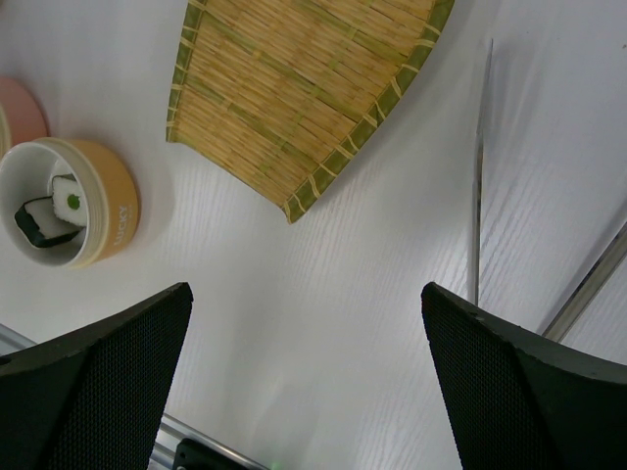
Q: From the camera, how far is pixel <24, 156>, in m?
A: Pixel <24, 156> sits about 0.325 metres away.
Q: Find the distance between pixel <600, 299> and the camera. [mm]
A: 256 millimetres, roughly.
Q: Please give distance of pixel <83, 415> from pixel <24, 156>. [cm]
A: 33.4 centimetres
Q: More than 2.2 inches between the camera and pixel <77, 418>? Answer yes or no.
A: Yes.
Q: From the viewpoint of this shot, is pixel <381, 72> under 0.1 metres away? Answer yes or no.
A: No.
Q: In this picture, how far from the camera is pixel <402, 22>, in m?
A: Estimated at 0.241 metres.
